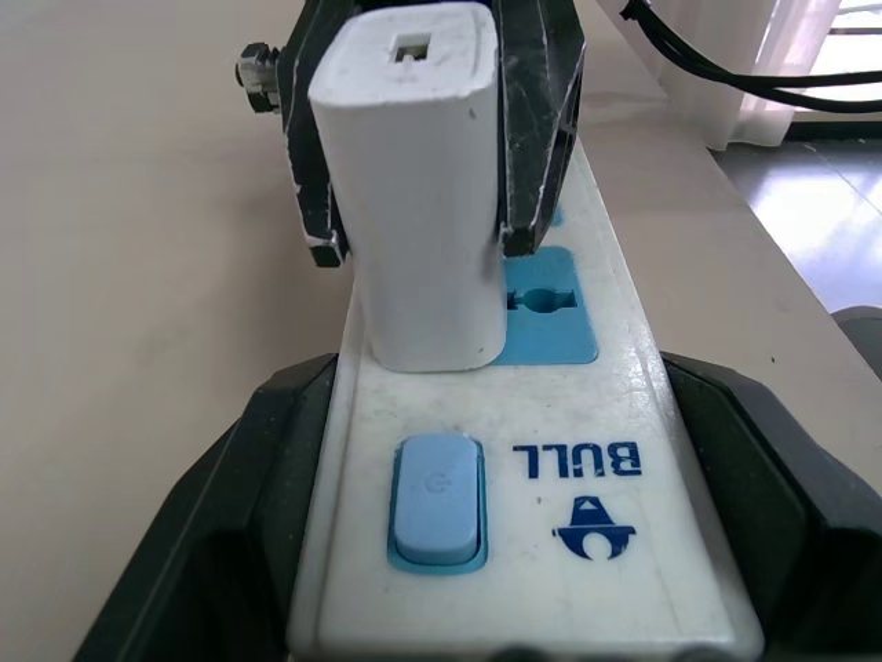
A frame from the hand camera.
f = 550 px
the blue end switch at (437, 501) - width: 1.1 cm.
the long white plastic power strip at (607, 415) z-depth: 8.3 cm.
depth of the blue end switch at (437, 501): 7.2 cm.
